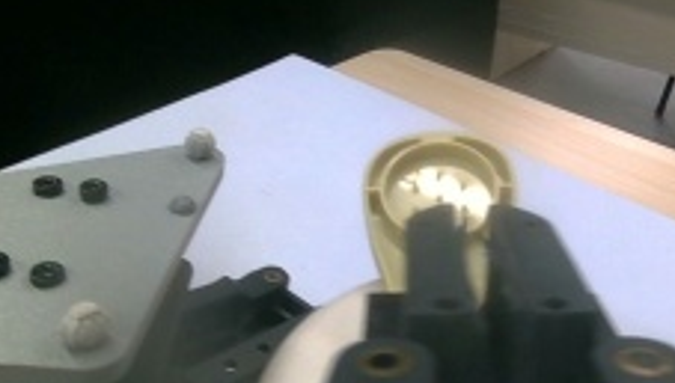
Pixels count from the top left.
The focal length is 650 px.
range the spot at 340,191 to the spot at 622,191 (m): 0.177
the spot at 622,191 range from camera (m): 0.390
distance the spot at 444,72 to the spot at 257,218 (m): 0.256
depth reading for the spot at 340,191 (m): 0.383
the spot at 105,93–the spot at 646,283 distance (m): 0.665
camera proximity the spot at 257,218 vs the spot at 444,72: spot at 257,218
camera range to the spot at 646,283 (m): 0.290
